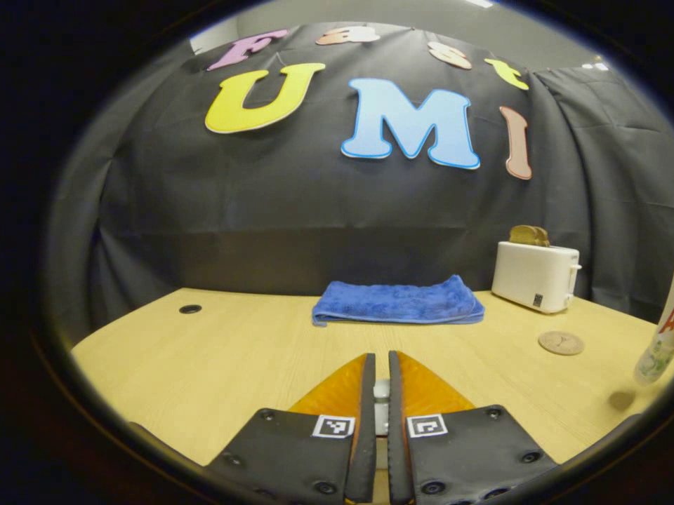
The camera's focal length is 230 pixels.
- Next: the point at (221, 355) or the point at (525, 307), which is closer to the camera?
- Of the point at (221, 355) and the point at (525, 307), the camera is closer to the point at (221, 355).
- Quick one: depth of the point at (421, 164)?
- From the lens, the point at (421, 164) is about 502 mm away.
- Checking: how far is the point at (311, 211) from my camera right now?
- In this image, the depth of the point at (311, 211) is roughly 527 mm.
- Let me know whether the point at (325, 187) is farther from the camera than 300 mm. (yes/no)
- Yes
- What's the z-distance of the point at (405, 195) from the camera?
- The point at (405, 195) appears at a camera distance of 515 mm.
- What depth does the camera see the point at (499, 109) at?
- Relative to the camera, the point at (499, 109) sits at a depth of 468 mm.
